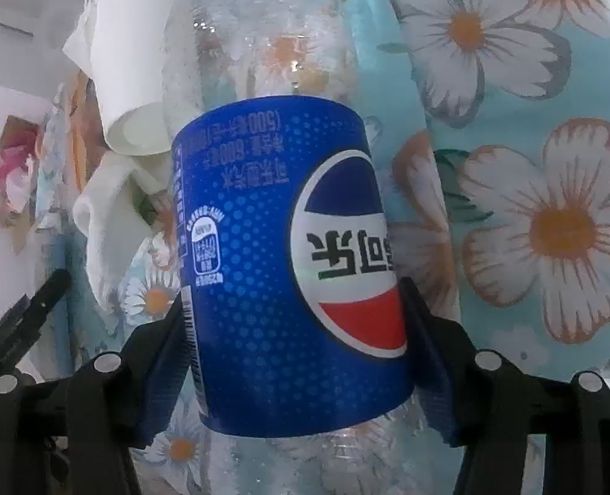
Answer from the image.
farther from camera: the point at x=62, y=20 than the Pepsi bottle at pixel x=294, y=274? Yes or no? Yes
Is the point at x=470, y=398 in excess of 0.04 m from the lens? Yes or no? Yes
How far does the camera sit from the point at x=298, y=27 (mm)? About 107 mm
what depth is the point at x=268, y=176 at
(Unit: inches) About 3.6 in
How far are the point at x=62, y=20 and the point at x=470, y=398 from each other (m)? About 1.541 m
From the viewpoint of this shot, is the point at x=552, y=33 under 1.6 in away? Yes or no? No
